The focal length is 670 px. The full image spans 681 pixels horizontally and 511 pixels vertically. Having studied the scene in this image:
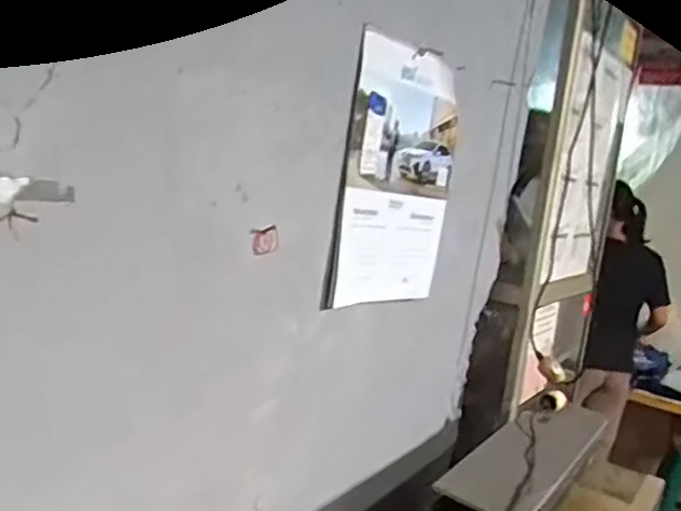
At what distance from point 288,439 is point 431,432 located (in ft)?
1.91

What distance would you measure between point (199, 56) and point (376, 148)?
1.224ft

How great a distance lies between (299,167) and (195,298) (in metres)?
0.23

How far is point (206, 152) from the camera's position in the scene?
2.626 feet

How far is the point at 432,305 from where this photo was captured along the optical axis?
150.4cm

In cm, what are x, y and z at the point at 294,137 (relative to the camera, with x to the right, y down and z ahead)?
(-6.1, -15.8, 90.4)

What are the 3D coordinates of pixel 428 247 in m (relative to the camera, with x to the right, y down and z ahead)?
(0.161, -0.015, 1.237)

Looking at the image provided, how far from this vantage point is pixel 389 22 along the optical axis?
1209 mm

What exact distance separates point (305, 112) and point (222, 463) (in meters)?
0.49

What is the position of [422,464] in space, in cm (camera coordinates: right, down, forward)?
(19.1, 48.3, 156.2)

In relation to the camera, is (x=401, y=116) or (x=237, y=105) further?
(x=401, y=116)

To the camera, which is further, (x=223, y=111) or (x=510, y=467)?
(x=510, y=467)

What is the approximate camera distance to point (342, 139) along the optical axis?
990 millimetres

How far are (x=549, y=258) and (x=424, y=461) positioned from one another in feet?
1.83

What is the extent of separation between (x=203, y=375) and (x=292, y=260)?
199 millimetres

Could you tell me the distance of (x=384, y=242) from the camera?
116.1 cm

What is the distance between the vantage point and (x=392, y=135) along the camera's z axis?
1.09 meters

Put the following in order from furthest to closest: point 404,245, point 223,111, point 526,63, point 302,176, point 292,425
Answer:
point 526,63 → point 404,245 → point 292,425 → point 302,176 → point 223,111

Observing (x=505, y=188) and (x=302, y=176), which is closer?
(x=302, y=176)

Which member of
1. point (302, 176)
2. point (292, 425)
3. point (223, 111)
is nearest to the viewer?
point (223, 111)

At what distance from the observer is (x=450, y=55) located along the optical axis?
125.6 centimetres

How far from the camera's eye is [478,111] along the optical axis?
139.5 cm

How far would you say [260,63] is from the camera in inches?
33.30
